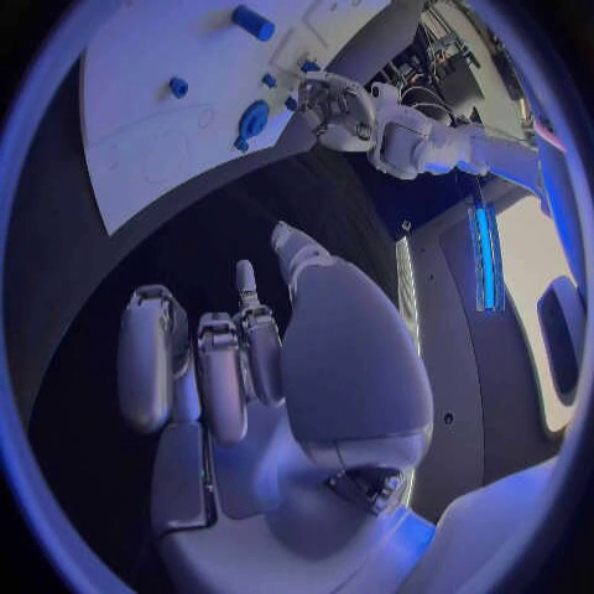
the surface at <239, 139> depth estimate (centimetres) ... 23.2
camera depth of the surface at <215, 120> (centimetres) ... 16.2
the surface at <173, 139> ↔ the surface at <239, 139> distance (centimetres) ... 13.5
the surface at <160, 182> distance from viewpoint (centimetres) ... 15.9
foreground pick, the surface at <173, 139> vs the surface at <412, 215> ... surface at <173, 139>
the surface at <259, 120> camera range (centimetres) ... 21.0
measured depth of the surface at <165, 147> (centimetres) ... 12.7
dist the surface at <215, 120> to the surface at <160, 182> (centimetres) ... 10.0
